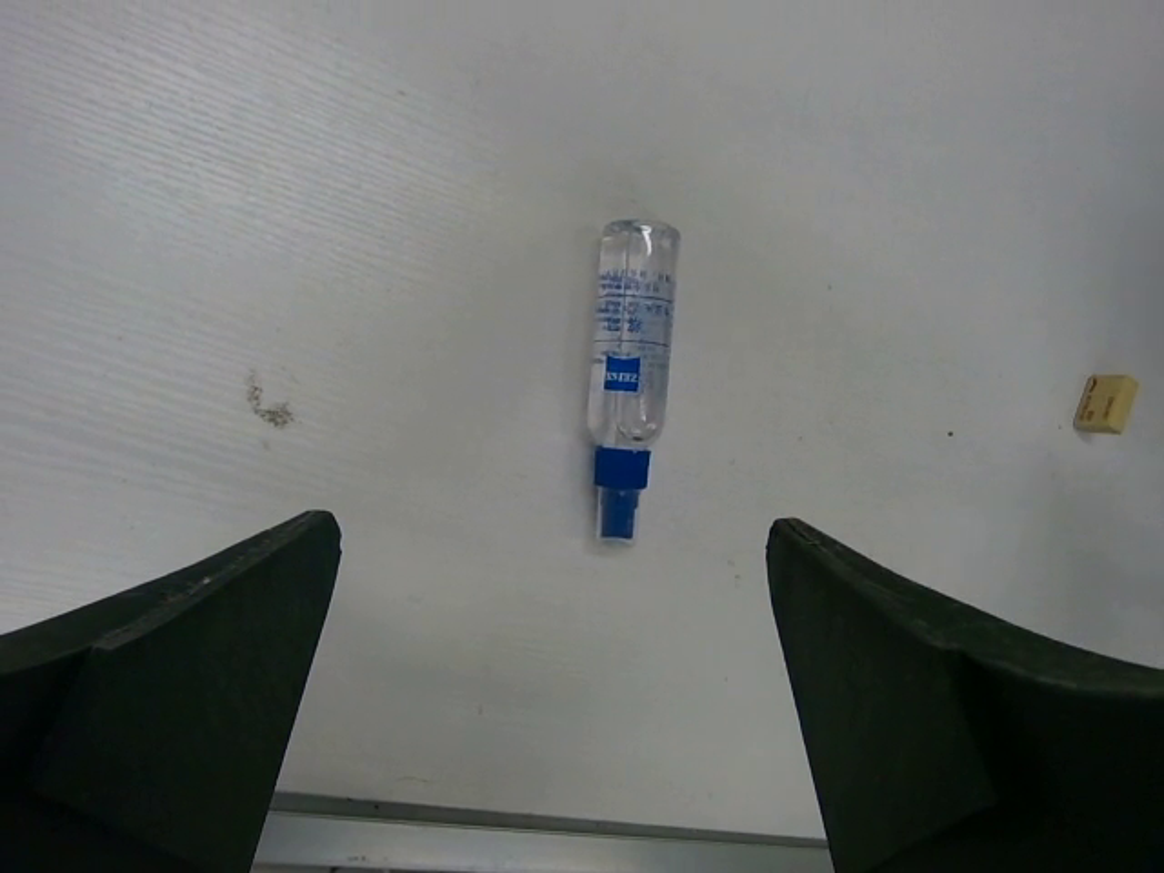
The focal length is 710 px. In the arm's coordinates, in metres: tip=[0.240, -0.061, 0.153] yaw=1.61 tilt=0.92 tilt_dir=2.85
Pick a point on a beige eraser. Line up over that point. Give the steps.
Beige eraser: pixel (1110, 395)
Going straight down, the gripper lands at: (423, 479)
Gap right in the picture ≈ 0.382 m
Gap up in the picture ≈ 0.040 m
Picture right, in the arm's axes = (cos(yaw), sin(yaw)) = (cos(1.61), sin(1.61)) = (-0.039, 0.999)
Picture up, in the arm's axes = (-sin(yaw), cos(yaw)) = (-0.999, -0.039)
Move = gap right × picture right + gap up × picture up = 0.382 × (-0.039, 0.999) + 0.040 × (-0.999, -0.039) = (-0.055, 0.380) m
Goal = tip + move = (0.240, -0.061) + (-0.055, 0.380) = (0.185, 0.319) m
Length of the move = √((-0.055)² + 0.380²) = 0.384 m
Lined up to begin with (within 0.02 m)? 0.384 ≥ 0.02, so no
